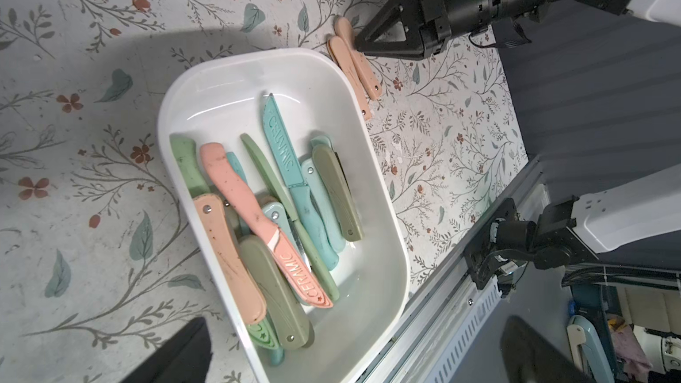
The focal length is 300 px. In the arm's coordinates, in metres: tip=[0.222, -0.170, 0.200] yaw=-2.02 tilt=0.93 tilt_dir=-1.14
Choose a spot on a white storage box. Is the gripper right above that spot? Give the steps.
White storage box: at (211, 108)
Going straight down, the gripper lands at: (229, 280)
Offset right in the picture ≈ -0.006 m
Offset up in the picture ≈ 0.123 m
Picture right, in the arm's axes = (cos(yaw), sin(yaw)) = (cos(-2.02), sin(-2.02)) = (-0.434, -0.901)
Picture up, in the arm's axes = (-sin(yaw), cos(yaw)) = (0.901, -0.434)
Move = offset right * picture right + offset up * picture up = -0.006 * (-0.434, -0.901) + 0.123 * (0.901, -0.434) = (0.113, -0.048) m
New position = tip + move = (0.222, -0.170) + (0.113, -0.048) = (0.335, -0.218) m
Length of the move = sqrt(0.113^2 + (-0.048)^2) = 0.123 m
Lined up (within 0.02 m)? 0.123 >= 0.02, so no
